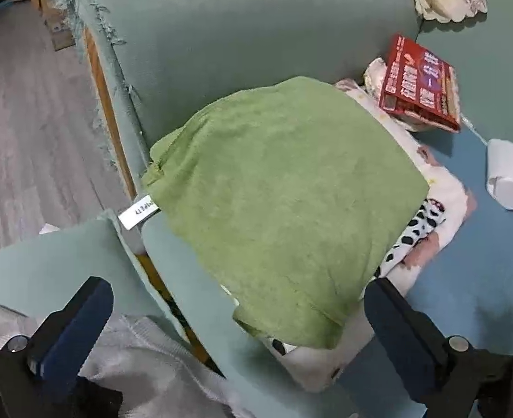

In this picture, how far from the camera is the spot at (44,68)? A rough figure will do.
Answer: Approximately 1079 mm.
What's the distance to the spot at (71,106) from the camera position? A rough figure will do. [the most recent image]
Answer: Approximately 938 mm.
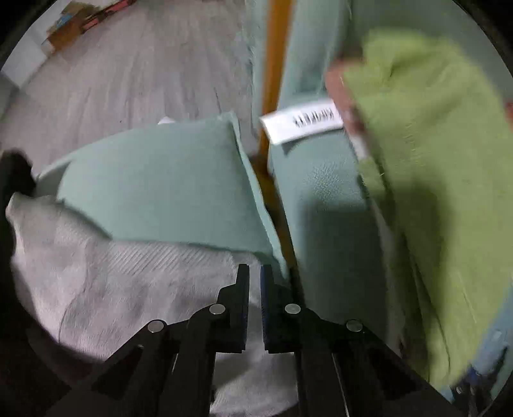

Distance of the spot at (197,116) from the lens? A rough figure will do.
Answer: Approximately 556 mm.
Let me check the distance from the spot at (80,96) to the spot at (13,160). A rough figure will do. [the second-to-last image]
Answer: Approximately 385 mm.
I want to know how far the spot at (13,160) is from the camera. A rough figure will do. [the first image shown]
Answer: Approximately 767 mm.
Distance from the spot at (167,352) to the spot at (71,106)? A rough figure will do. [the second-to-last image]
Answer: Approximately 1074 mm.
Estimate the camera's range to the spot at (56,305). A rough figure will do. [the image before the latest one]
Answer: Approximately 341 mm.
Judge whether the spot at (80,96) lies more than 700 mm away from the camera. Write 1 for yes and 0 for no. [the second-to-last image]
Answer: 1
